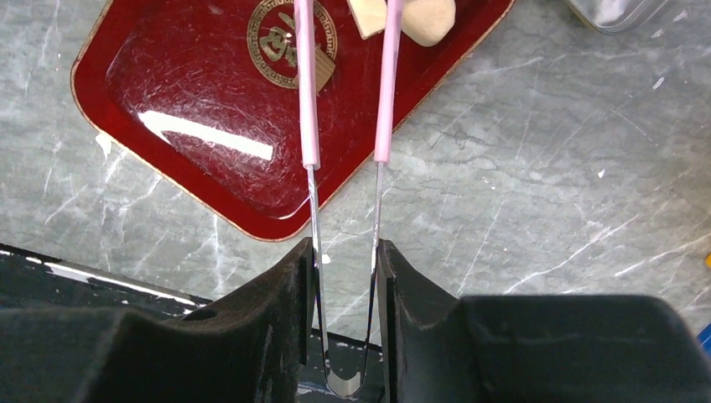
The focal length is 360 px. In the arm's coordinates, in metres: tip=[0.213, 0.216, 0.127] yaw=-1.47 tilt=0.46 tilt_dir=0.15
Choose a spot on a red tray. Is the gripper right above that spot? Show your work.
Red tray: at (181, 87)
Spot straight below the gripper: (357, 168)
Offset right in the picture ≈ -0.114 m
Offset up in the picture ≈ 0.050 m
Picture right, in the arm's axes = (cos(yaw), sin(yaw)) = (cos(-1.47), sin(-1.47)) = (0.101, -0.995)
Picture up, in the arm's axes = (-sin(yaw), cos(yaw)) = (0.995, 0.101)
Move = offset right · picture right + offset up · picture up = -0.114 · (0.101, -0.995) + 0.050 · (0.995, 0.101) = (0.038, 0.118) m
Goal = tip + move = (0.213, 0.216) + (0.038, 0.118) = (0.251, 0.334) m
Distance to move = √(0.038² + 0.118²) = 0.124 m
Lined up (within 0.02 m)? 0.124 ≥ 0.02, so no
